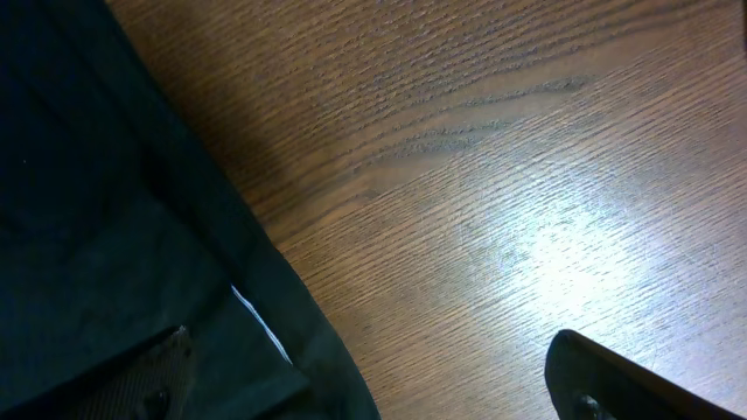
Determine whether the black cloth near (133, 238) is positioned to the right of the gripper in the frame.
No
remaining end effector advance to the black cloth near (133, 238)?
Looks like 2.5 in.
